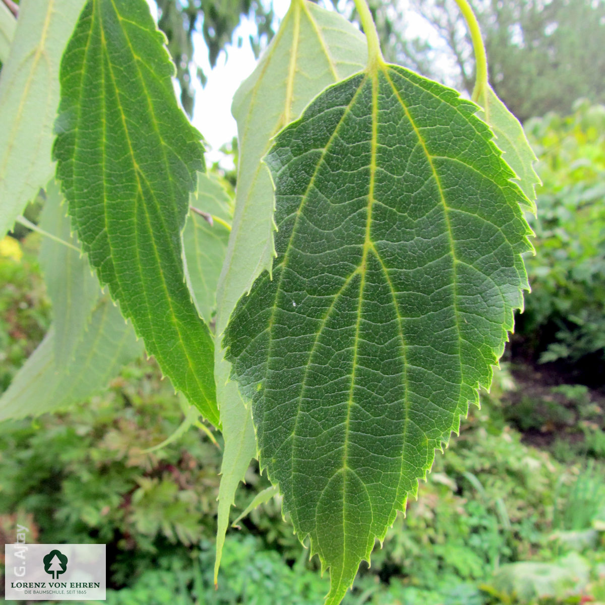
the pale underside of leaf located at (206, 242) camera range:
21.4 centimetres
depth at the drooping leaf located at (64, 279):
21.2 centimetres
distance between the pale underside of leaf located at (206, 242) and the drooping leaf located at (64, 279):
4.3 centimetres
